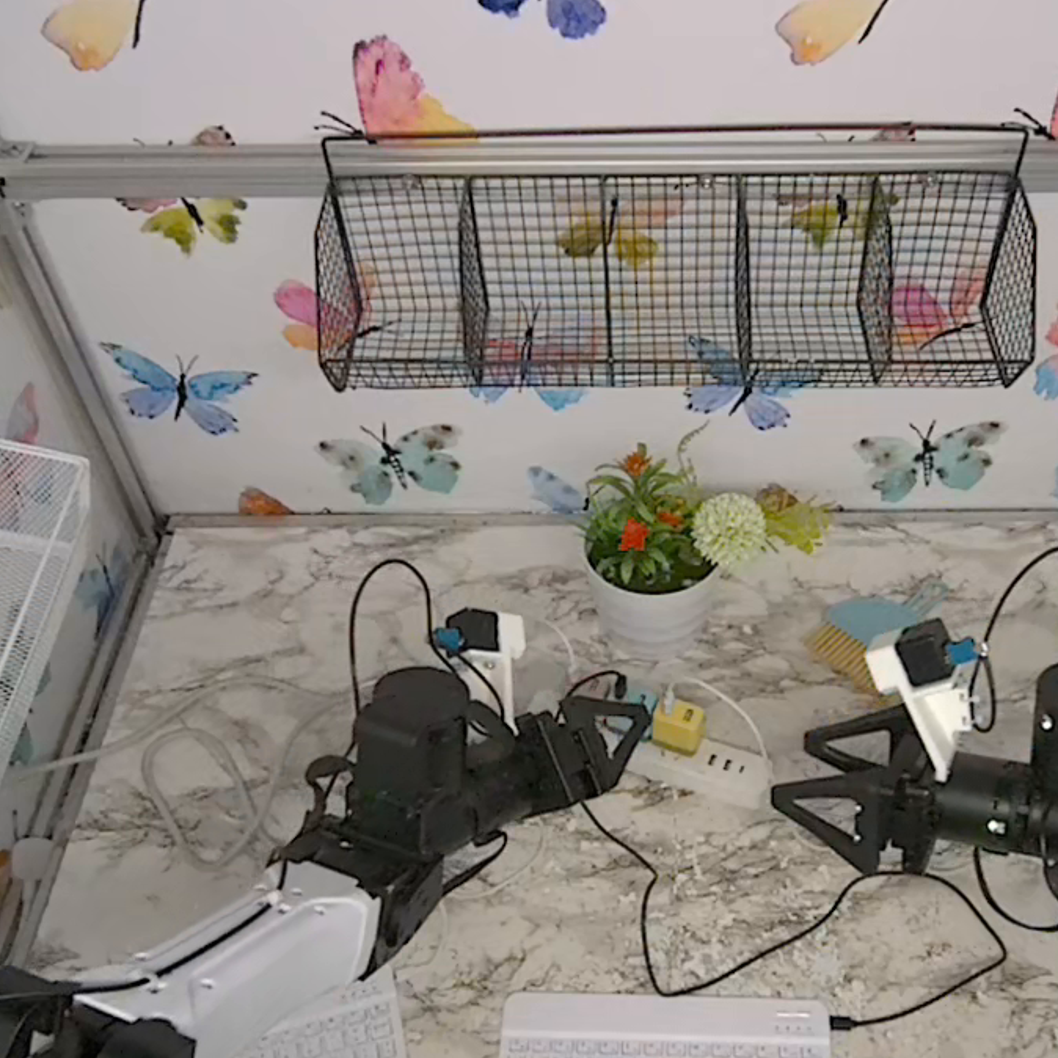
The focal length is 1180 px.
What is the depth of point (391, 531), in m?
1.23
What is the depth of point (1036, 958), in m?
0.93
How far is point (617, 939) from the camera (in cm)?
94.1
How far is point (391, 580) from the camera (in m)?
1.19
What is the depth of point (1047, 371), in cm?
114.5
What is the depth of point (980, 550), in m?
1.22
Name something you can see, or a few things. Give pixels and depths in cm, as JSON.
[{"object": "potted artificial plant", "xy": [655, 550], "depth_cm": 100.6}]
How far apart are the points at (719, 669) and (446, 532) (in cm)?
33.2
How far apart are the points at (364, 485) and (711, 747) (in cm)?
48.8
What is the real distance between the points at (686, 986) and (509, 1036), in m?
0.14
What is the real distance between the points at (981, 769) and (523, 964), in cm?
40.5
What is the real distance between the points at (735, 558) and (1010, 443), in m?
0.38
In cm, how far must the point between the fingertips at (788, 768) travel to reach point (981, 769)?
12.7
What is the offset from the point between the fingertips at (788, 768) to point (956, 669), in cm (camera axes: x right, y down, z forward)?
9.4, -6.8, -7.1
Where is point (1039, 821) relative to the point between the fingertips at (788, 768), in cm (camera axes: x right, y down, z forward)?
13.4, 1.9, -10.2
